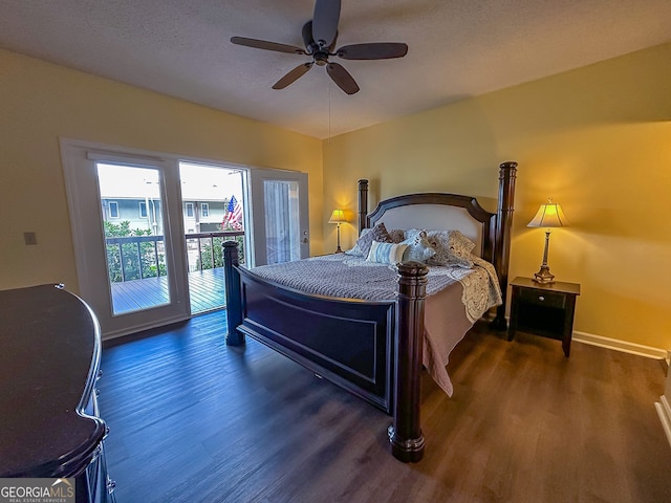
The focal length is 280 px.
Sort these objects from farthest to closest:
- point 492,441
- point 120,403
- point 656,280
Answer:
point 656,280
point 120,403
point 492,441

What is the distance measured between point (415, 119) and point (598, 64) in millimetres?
1780

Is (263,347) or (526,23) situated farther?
(263,347)

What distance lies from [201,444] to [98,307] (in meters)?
2.19

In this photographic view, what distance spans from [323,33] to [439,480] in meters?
2.61

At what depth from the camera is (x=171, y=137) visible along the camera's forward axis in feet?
10.5

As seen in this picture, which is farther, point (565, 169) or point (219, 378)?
point (565, 169)

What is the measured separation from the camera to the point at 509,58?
2434mm

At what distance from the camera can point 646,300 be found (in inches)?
98.0

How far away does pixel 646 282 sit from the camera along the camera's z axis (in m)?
2.48

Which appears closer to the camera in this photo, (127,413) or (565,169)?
(127,413)

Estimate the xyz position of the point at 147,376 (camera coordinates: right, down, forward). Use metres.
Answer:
(-1.53, 1.02, 2.26)

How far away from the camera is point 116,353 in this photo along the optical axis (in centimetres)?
264

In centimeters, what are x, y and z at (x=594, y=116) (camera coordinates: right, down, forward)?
(240, -125, 258)

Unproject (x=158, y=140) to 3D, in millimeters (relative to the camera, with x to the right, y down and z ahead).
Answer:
(-1973, -1235, 3107)

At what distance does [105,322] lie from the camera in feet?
9.64

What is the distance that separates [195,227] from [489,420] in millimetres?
6427

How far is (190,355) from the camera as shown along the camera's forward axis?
2594 mm

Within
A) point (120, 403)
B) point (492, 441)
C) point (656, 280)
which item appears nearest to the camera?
point (492, 441)

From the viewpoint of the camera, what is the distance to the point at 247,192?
3.99 metres

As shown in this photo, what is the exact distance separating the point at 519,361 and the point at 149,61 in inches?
164

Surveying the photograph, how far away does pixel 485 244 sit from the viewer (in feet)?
10.3

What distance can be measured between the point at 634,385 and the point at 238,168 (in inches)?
179
